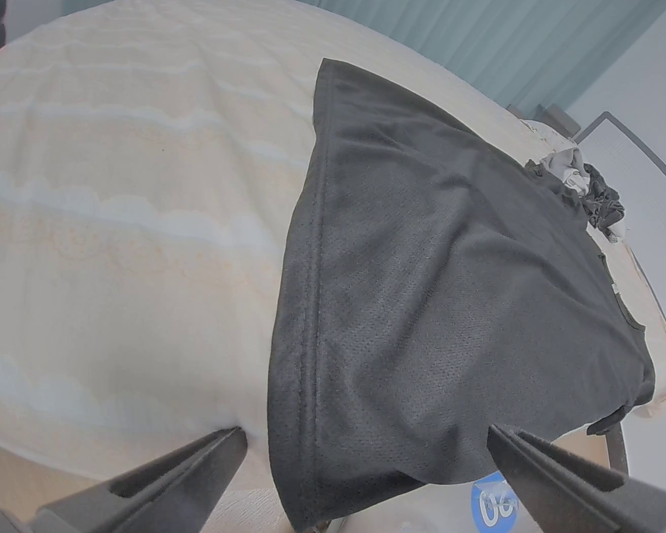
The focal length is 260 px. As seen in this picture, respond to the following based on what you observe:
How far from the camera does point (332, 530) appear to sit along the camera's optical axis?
0.208 metres

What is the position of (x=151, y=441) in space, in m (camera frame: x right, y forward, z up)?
(-0.063, 0.068, -0.056)

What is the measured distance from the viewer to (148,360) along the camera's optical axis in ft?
0.246

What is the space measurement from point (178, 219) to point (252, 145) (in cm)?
7.3

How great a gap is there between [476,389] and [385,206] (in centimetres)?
11.1

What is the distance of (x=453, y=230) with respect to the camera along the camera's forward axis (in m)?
0.158

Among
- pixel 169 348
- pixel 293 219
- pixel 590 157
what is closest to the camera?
pixel 169 348

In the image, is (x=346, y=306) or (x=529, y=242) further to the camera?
(x=529, y=242)

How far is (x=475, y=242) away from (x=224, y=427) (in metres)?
0.176

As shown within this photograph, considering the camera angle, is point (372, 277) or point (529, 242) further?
point (529, 242)

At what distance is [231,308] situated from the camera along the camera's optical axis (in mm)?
94

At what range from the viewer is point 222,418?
0.250 feet

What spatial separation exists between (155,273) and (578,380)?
0.282 m

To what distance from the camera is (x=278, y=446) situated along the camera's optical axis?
75 mm

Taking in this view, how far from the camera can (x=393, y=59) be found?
55.1cm

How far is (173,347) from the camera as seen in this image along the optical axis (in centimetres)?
8.0

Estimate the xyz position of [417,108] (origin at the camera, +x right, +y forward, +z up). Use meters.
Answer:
(0.101, 0.305, 0.205)

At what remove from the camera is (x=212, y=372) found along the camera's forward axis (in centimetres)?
8.1

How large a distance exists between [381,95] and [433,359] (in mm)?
291

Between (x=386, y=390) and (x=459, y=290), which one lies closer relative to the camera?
(x=386, y=390)

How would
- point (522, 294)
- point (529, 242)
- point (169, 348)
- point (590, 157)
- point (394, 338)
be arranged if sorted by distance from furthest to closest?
1. point (590, 157)
2. point (529, 242)
3. point (522, 294)
4. point (394, 338)
5. point (169, 348)

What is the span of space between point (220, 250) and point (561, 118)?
226.7 cm

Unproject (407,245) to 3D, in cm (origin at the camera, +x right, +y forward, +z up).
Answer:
(3.9, 13.7, 1.2)
